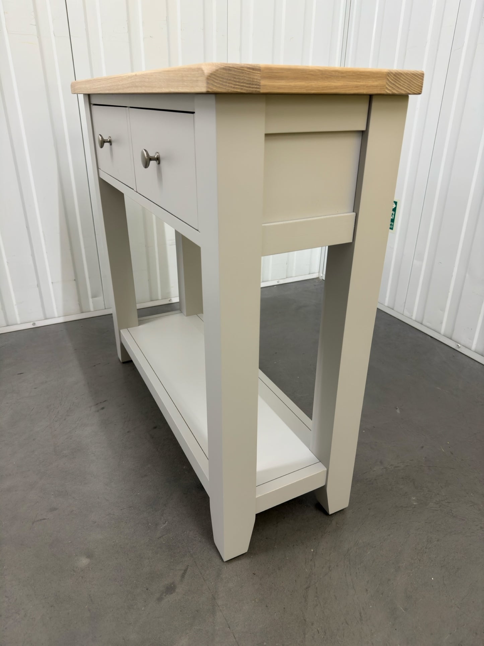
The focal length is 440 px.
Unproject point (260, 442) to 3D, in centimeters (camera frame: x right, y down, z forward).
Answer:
(5, 31, 113)

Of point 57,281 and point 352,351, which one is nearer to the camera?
point 352,351

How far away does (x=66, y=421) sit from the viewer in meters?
1.45

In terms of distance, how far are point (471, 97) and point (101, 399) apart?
1.78 metres

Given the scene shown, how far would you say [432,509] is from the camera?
114 centimetres

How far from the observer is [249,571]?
0.98m

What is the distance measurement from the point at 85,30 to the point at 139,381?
1421 millimetres

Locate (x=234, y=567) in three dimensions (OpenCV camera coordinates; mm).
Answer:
(-17, 547, 993)

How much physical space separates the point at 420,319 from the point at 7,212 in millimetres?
1904

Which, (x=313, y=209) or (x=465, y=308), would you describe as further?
(x=465, y=308)

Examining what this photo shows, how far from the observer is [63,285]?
2.10m

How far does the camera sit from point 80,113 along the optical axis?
1871mm

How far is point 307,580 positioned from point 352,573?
0.10 meters

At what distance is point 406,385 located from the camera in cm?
165

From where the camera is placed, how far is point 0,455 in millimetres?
1311

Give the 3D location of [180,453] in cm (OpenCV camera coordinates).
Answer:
(-18, 39, 133)

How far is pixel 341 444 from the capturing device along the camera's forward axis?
1022mm

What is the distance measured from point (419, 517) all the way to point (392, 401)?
50 centimetres

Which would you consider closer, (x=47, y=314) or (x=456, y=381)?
(x=456, y=381)

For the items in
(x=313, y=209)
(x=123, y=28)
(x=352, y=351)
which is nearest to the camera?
(x=313, y=209)

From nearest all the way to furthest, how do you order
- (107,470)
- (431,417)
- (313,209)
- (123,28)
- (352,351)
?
(313,209) < (352,351) < (107,470) < (431,417) < (123,28)

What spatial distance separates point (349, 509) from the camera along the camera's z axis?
3.76 ft

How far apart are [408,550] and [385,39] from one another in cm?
207
